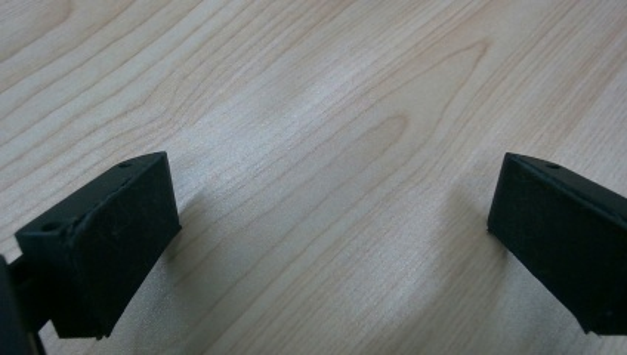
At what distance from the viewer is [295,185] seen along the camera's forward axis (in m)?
0.10

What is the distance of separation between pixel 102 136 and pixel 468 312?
0.12m

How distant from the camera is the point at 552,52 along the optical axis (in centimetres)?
12.1

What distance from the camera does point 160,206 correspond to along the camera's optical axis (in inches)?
2.74

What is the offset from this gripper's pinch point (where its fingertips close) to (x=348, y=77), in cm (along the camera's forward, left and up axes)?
(0.1, -0.2, 4.2)

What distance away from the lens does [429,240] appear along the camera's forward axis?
0.09 metres

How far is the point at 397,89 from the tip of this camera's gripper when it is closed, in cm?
4.2

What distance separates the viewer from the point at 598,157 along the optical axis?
0.344ft

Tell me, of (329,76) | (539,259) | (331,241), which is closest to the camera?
(539,259)

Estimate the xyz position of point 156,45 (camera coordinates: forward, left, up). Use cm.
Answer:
(11.7, 5.7, 4.9)

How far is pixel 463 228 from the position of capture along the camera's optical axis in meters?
0.10

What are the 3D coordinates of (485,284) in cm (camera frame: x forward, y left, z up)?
(8.9, -4.9, -3.0)

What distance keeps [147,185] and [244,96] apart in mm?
55

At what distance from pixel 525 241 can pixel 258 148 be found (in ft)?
0.25

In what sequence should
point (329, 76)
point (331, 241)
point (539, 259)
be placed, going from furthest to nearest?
point (329, 76), point (331, 241), point (539, 259)

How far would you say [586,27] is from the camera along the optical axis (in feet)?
0.41

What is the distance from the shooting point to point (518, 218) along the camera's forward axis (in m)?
0.08

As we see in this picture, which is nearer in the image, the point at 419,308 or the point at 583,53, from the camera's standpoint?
the point at 419,308

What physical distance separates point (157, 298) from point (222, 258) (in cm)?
2.0

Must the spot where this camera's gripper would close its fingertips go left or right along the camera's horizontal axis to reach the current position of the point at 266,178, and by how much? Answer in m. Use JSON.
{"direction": "left", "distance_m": 0.025}

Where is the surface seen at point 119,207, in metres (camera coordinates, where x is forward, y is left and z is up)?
(0.055, 0.034, -0.005)

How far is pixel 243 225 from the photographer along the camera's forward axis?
94 mm

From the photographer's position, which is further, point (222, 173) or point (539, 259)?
point (222, 173)

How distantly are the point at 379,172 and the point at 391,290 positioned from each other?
0.116 ft

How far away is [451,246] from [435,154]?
0.097 feet

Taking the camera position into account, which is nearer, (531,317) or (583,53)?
(531,317)

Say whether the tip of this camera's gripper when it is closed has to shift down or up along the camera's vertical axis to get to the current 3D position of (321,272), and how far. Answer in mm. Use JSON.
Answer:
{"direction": "down", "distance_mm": 20}
